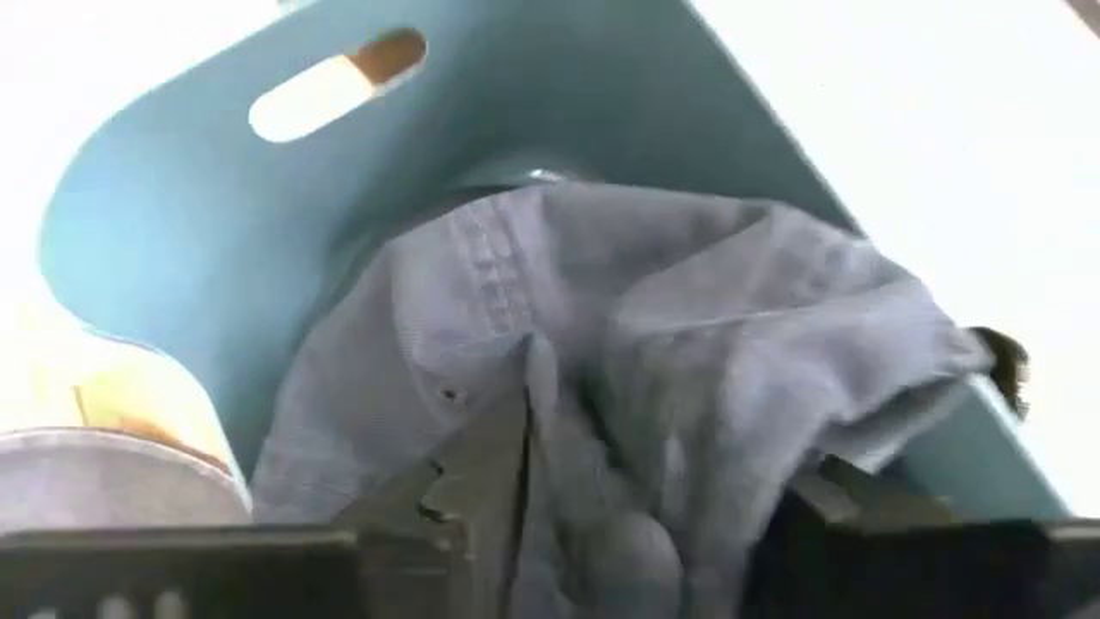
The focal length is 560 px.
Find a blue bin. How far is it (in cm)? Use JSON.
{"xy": [212, 231], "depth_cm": 18.6}
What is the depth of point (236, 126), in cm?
16.7
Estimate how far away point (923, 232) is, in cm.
31.8
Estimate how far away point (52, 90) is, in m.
0.279
